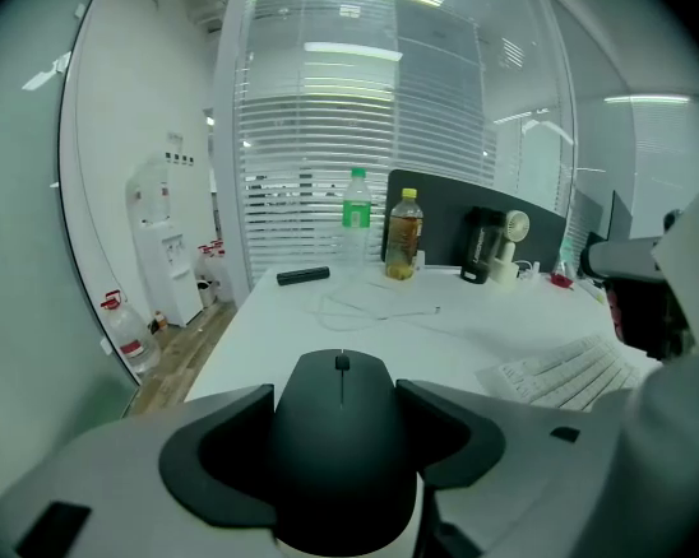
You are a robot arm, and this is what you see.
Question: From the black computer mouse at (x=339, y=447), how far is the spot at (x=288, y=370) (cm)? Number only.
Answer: 15.3

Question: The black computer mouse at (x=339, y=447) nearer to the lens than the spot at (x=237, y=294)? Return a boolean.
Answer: true

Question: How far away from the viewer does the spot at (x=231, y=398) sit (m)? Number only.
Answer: 0.065

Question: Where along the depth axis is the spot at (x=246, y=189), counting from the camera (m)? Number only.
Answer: 0.433

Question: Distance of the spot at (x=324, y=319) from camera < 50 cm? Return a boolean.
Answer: true

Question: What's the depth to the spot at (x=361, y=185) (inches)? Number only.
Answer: 15.0

